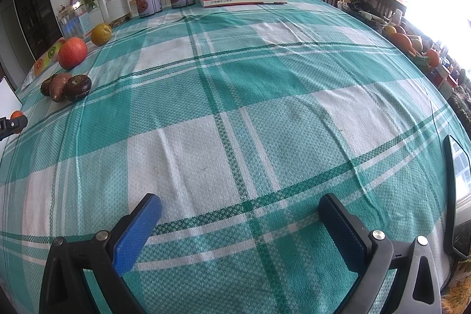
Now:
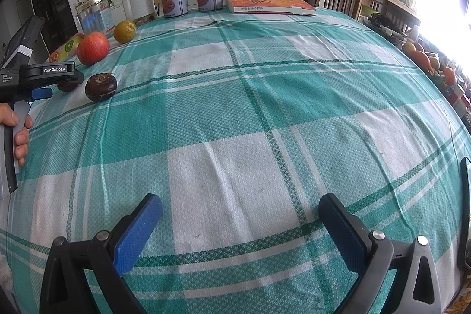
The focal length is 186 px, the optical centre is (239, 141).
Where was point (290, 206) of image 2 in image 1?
[231, 183]
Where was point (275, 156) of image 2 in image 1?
[220, 137]
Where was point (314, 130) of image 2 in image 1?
[263, 110]
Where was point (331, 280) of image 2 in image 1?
[276, 261]
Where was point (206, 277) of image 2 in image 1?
[155, 250]
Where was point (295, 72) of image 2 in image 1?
[253, 57]
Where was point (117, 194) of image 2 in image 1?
[88, 180]
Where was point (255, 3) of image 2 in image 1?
out of view
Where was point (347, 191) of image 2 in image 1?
[296, 169]
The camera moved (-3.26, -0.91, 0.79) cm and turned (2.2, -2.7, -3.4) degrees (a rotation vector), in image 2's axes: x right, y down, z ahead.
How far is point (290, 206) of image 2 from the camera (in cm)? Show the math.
Match in image 1: (231, 183)
Lens distortion: small
With the camera's turn undone = (231, 183) rotated by (-2.2, 2.7, 3.4) degrees = (237, 190)
Disparity in x = 237 - 290 = -53 px
Pixels from centre = 237 - 239 = -2 px
Depth = (focal length * move right - pixels from centre * move ahead) / disparity = (186 * (-3.26) - (-2) * 0.79) / (-53) = (-606.36 - (-1.58)) / (-53) = -604.78 / (-53) = 11.4 cm
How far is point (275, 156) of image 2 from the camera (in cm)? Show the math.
Match in image 1: (220, 137)
Lens distortion: small
With the camera's turn undone = (220, 137) rotated by (-2.2, 2.7, 3.4) degrees = (229, 143)
Disparity in x = 229 - 275 = -46 px
Pixels from centre = 229 - 239 = -10 px
Depth = (focal length * move right - pixels from centre * move ahead) / disparity = (186 * (-3.26) - (-10) * 0.79) / (-46) = (-606.36 - (-7.9)) / (-46) = -598.46 / (-46) = 13.0 cm
